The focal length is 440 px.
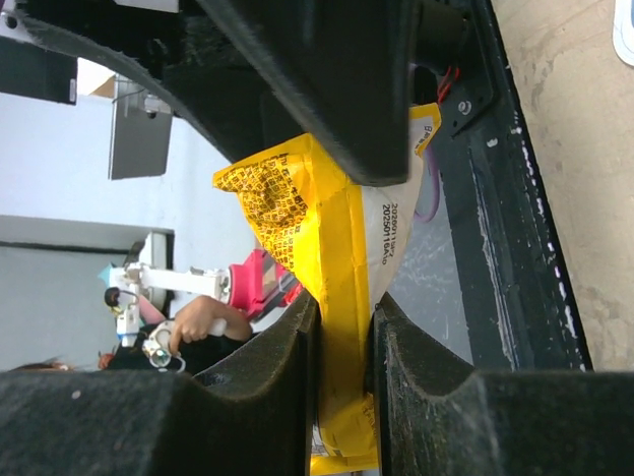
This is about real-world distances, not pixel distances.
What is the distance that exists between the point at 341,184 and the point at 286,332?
3.8 centimetres

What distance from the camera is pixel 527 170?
0.361 metres

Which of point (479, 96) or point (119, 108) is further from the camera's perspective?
point (119, 108)

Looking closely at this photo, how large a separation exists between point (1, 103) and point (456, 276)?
2884mm

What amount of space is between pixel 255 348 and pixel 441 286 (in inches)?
15.33

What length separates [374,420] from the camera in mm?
118

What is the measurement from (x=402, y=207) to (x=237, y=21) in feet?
0.190

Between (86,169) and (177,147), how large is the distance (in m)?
0.521

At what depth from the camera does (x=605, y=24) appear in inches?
11.99

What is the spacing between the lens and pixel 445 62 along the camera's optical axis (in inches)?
17.72

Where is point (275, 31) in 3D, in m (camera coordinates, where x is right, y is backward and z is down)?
(-0.008, -0.092, -0.042)

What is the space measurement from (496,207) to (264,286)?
722mm

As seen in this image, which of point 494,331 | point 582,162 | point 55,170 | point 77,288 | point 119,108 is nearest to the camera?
point 582,162

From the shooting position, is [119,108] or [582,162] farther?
[119,108]

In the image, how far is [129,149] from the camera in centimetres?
129.3

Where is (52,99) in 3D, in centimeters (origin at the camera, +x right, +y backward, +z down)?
(-64.1, -111.8, -33.6)

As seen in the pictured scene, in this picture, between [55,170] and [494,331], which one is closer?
[494,331]

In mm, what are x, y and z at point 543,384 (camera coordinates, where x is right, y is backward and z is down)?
(17, -32, 11)

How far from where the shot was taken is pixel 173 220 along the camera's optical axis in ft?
8.902

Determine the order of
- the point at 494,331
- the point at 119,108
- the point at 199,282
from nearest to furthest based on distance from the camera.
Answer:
the point at 494,331 → the point at 199,282 → the point at 119,108

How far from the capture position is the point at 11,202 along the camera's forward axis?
2473mm

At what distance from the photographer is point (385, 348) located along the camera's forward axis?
0.302ft

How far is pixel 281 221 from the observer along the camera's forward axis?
0.411 feet
